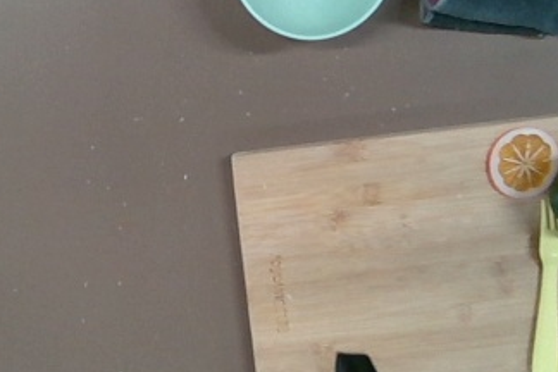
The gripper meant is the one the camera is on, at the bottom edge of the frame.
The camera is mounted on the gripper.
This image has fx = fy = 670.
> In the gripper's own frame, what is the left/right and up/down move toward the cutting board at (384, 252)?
17.6 cm to the right, 8.8 cm down
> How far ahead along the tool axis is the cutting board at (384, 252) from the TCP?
37.6 cm
